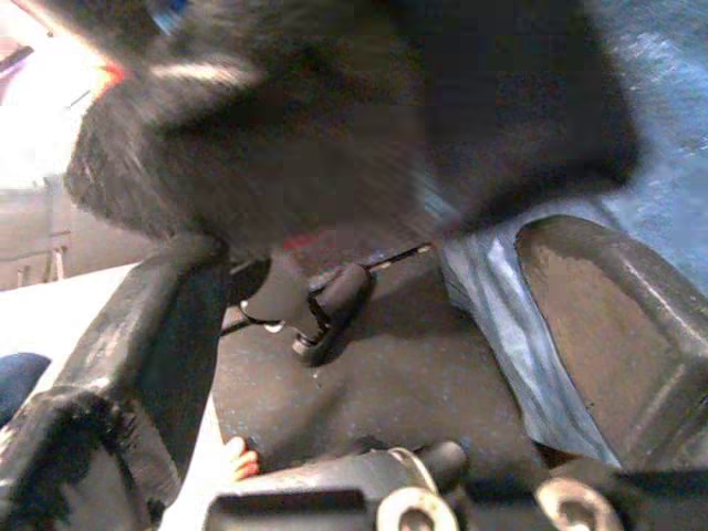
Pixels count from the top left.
is the surface at 329,340 further away than 40 cm from cam
(Y/N)
Answer: Y
Could you tell me how far apart the surface at 574,316 and the surface at 225,65 really are (cm)?
Answer: I get 7.9 cm.
What is the depth value of the surface at 574,316 (cm)?
Answer: Estimated at 8.4 cm.
is the surface at 564,256 further away than 20 cm from cam
(Y/N)
Answer: N
Do you think the surface at 656,415 or the surface at 350,110 is closer to the camera?
Answer: I'd say the surface at 656,415.
What's the depth of the surface at 225,65 in this frame (cm)?
Answer: Its depth is about 7.7 cm.
How far is it from the surface at 564,256 over to the surface at 656,415 (cm)?
Answer: That's roughly 3.1 cm.
